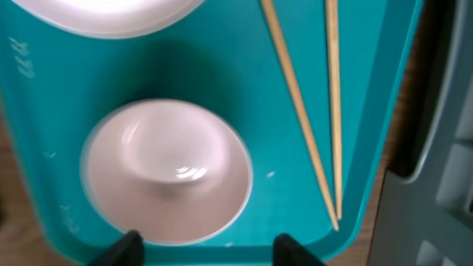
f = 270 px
Prompt: where's the teal tray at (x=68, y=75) from the tool tip, lateral vertical and depth
Use centimeters. Just the number. Use signs: + is left and up and forward.
Response: (10.9, 3.3, 14.0)

Prompt: I need to line up with the round pale plate at (x=182, y=220). How far sideways? Use centimeters. Just the number. Use signs: + is left.
Response: 2.3

Prompt: how far is the round pale plate at (x=182, y=220) in front of gripper along the direction its pointing
Use centimeters. Just the number.
Response: 11.1

